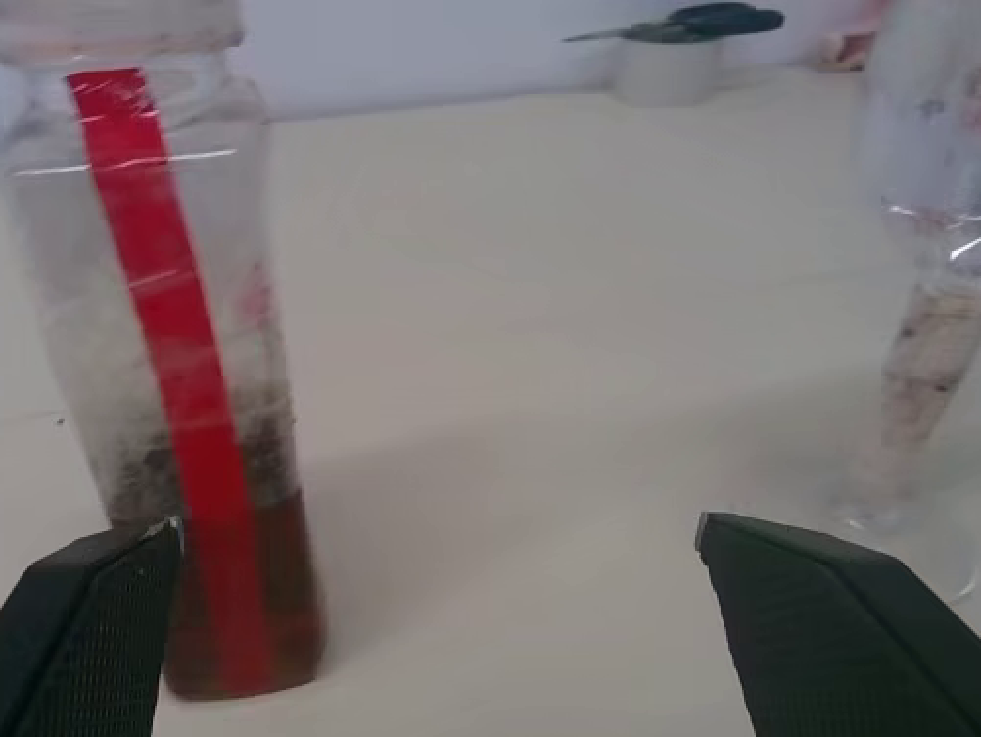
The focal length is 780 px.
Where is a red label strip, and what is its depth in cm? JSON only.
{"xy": [130, 157], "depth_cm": 12.5}
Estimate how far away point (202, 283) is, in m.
0.14
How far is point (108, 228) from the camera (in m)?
0.13
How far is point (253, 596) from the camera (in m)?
0.18
